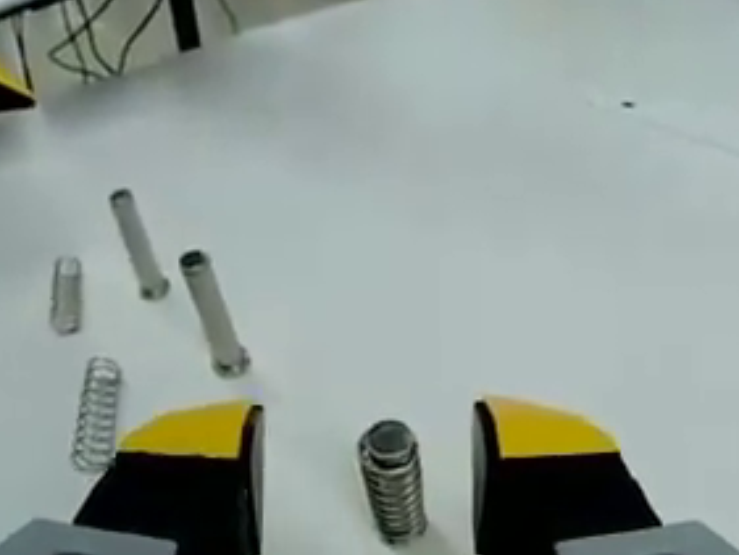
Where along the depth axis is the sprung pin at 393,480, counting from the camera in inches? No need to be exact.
5

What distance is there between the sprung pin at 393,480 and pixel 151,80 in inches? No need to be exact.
22

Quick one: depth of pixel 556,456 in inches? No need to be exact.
3

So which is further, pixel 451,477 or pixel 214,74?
pixel 214,74

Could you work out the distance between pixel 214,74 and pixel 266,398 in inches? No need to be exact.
17

